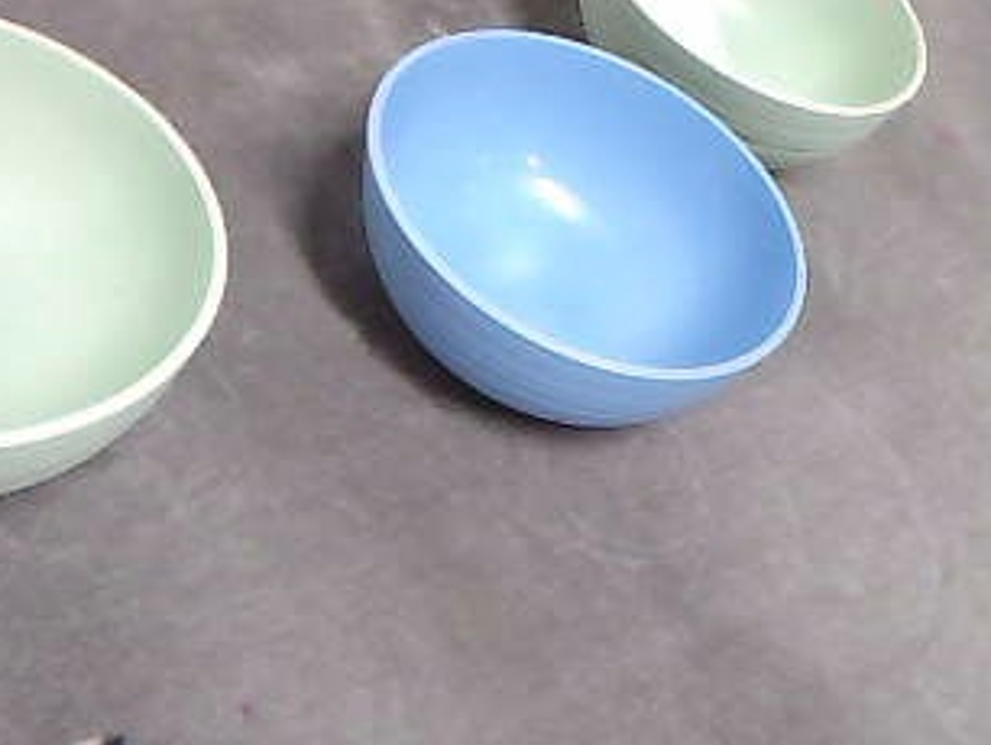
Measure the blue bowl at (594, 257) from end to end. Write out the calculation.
Real span ≈ 13.3 cm
Edge pixels: (400, 62), (723, 385)
Apparent span = sqrt((723 - 400)^2 + (385 - 62)^2) = 457 px
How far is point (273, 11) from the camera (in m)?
0.504
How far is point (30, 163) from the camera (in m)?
0.382
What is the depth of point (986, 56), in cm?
69.7
